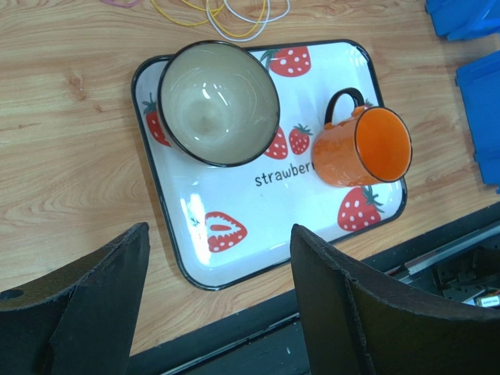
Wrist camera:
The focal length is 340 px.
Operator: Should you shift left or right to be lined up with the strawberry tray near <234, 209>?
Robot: Right.
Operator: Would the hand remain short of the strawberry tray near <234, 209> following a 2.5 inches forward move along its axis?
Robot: Yep.
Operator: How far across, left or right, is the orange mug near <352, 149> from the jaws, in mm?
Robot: 145 millimetres to the right.
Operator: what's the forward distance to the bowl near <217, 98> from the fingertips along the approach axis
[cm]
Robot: 24.9 centimetres.
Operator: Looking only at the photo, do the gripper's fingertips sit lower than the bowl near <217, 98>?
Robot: Yep.
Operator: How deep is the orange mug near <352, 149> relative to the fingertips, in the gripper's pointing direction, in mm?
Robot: 197 millimetres.
